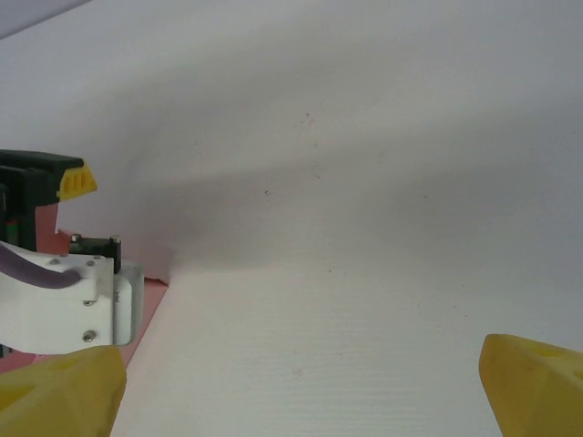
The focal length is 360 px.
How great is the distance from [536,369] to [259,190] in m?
0.236

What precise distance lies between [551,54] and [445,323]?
19.6cm

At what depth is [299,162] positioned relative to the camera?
284mm

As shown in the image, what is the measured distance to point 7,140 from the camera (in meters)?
0.442

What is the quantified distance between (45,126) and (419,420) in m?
0.488

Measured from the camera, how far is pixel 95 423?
82mm

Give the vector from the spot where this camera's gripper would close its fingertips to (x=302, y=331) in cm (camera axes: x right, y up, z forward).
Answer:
(0.5, -4.2, 14.9)

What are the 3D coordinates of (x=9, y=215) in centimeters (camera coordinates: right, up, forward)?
(-12.6, 0.1, 15.6)

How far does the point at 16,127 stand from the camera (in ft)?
1.456

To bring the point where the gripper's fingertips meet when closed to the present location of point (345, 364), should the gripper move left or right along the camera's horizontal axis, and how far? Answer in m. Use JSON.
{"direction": "right", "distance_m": 0.032}

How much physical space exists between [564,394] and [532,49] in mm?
261

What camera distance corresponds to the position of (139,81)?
1.263 feet

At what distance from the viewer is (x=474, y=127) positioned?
24.3cm

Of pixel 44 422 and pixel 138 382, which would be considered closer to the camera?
pixel 44 422

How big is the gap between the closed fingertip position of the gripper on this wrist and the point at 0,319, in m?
0.136

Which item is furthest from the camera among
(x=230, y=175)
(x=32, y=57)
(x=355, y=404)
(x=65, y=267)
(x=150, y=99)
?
(x=32, y=57)

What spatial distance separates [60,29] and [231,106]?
339 mm

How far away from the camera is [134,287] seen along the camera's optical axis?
0.162m

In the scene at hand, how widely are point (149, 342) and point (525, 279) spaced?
0.269 metres

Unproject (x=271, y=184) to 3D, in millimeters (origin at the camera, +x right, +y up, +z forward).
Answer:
(-17, 27, 287)

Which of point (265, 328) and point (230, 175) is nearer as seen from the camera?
point (265, 328)

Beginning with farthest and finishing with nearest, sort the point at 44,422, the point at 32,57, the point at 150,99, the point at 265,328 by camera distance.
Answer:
the point at 32,57 > the point at 150,99 > the point at 265,328 > the point at 44,422

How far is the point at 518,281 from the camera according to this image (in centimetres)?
20.7

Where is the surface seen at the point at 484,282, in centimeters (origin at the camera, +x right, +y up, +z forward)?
(11.5, -3.9, 21.3)

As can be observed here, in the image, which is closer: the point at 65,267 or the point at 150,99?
the point at 65,267

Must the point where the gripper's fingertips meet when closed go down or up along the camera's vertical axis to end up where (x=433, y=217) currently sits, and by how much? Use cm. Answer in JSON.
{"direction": "up", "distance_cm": 3.6}

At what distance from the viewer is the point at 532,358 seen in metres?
0.076
